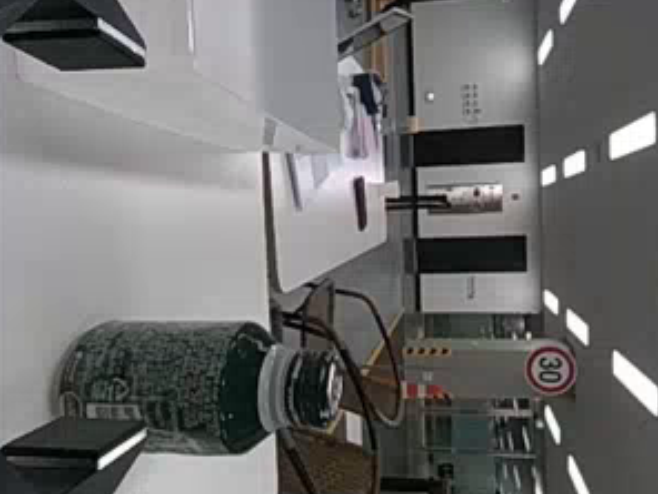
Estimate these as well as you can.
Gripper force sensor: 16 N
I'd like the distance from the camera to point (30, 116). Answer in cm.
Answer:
24.2 centimeters
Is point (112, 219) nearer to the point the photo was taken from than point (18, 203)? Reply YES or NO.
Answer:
NO
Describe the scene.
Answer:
The view is turned on its side and shows a large indoor space with white tables, chairs and rows of ceiling lights. A dark bottle with printed text is on the nearest white surface, close to the black gripper fingers. Farther back are a table with some items on it, a pillar with a round speed sign, and a pale wall with dark panels.
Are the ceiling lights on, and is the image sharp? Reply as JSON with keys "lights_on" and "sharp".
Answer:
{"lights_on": true, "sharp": false}
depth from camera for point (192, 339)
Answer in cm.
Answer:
24.6 centimeters
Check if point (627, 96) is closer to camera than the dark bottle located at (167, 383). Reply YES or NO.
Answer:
NO
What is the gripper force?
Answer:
16 N
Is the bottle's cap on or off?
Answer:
On
